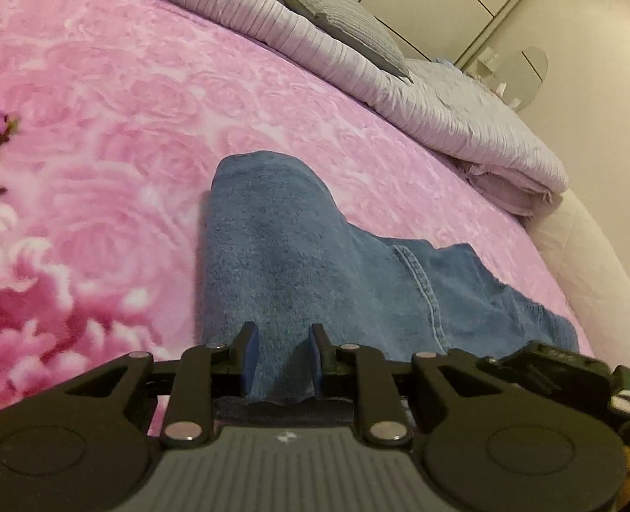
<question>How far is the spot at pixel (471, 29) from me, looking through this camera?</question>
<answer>73.1 inches</answer>
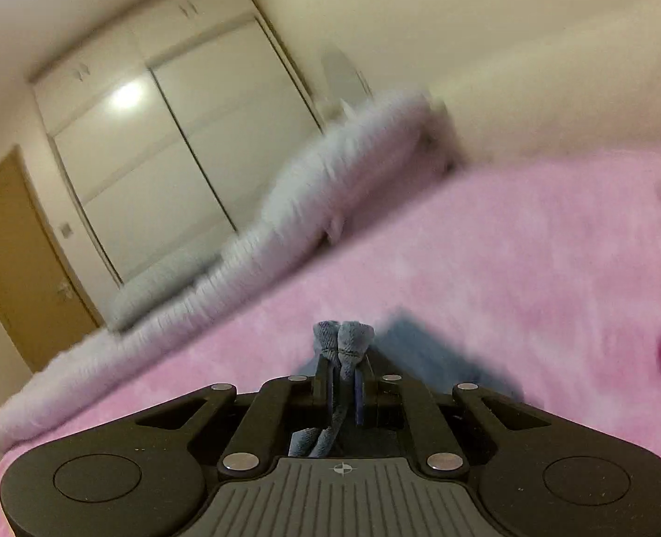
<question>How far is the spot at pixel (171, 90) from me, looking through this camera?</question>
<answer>76.3 inches</answer>
